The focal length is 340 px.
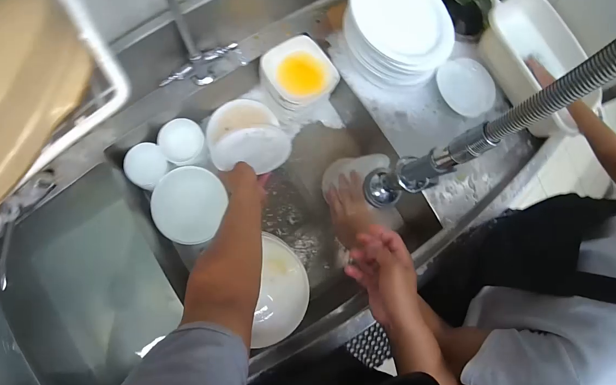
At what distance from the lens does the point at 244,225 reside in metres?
0.548

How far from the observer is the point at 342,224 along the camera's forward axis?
0.662m

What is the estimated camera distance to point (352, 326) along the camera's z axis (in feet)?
2.022

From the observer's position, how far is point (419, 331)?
0.412 m

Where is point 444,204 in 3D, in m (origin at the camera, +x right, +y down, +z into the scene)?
(0.315, 0.033, 0.731)

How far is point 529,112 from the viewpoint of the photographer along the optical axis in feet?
0.644

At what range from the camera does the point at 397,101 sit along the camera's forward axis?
730 mm

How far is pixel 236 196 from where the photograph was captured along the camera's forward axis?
1.951 ft

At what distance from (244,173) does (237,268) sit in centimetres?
22.5

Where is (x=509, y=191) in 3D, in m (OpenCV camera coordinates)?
(0.469, 0.009, 0.679)

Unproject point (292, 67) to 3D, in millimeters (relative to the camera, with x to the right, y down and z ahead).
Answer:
(-33, -295, 753)

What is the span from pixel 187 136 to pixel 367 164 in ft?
1.380

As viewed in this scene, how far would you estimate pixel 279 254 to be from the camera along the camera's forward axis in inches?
27.32

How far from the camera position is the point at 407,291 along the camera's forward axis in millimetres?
426

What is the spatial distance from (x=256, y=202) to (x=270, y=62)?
32.1 centimetres

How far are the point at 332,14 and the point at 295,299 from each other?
0.659 metres
